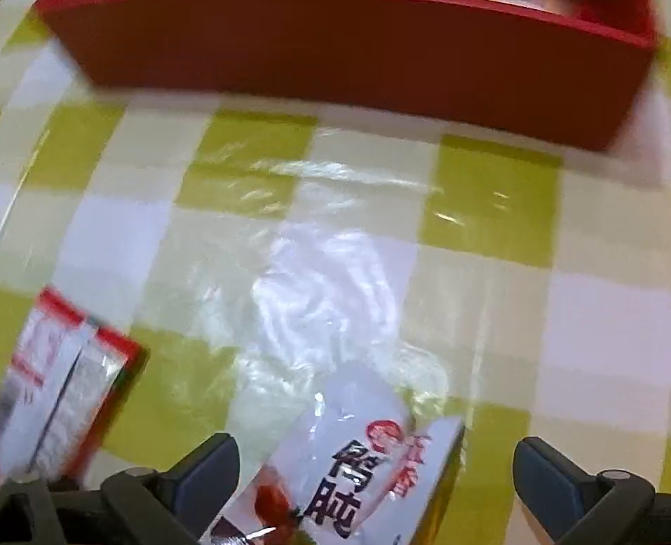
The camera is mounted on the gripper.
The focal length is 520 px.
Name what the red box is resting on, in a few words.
a checkered tablecloth
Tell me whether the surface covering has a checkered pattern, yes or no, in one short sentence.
Yes, the surface covering has a checkered pattern.
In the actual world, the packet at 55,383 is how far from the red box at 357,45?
~18.8 centimetres
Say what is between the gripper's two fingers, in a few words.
a white packet with dark lettering
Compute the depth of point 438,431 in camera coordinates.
~16.3 centimetres
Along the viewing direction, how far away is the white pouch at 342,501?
~16.6 centimetres
